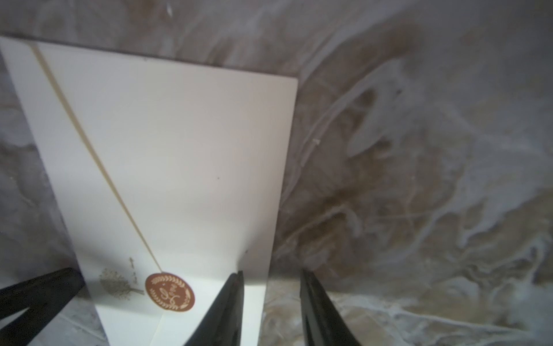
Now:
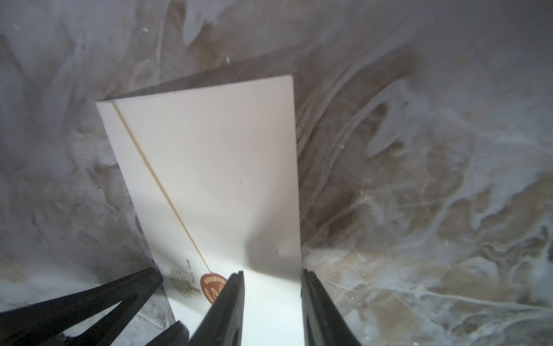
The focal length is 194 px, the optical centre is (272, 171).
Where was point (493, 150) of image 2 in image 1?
[492, 158]
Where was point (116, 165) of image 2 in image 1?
[30, 145]
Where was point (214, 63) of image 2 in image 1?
[151, 15]
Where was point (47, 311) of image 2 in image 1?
moved
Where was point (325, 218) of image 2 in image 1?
[294, 226]
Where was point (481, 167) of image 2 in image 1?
[476, 177]
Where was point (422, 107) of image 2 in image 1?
[416, 99]
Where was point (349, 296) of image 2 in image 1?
hidden
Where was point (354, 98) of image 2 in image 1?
[335, 80]
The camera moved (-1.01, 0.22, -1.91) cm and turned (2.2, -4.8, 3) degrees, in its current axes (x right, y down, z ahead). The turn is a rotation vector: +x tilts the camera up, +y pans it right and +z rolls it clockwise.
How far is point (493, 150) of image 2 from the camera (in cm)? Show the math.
Same point in image 1: (492, 158)
Lens distortion: small
With the camera's turn undone = (492, 158) rotated by (-2.2, 4.8, -3) degrees = (531, 151)
Shift in x = 531 - 493 = 38 px
Pixels from centre = 531 - 272 = 259 px
Depth = (focal length * move right - pixels from centre * move ahead) / shift = (194 * (-1.01) - 259 * (-1.91)) / 38 = (-195.94 - (-494.69)) / 38 = 298.75 / 38 = 7.9 cm
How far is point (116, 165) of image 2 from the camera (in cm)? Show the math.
Same point in image 1: (30, 145)
Lens distortion: small
With the camera's turn undone = (30, 145) rotated by (-2.2, 4.8, -3) degrees = (68, 166)
Shift in x = 68 - 116 = -48 px
Pixels from centre = 68 - 272 = -204 px
Depth = (focal length * move right - pixels from centre * move ahead) / shift = (194 * (-1.01) - (-204) * (-1.91)) / (-48) = (-195.94 - 389.64) / (-48) = -585.58 / (-48) = 12.2 cm
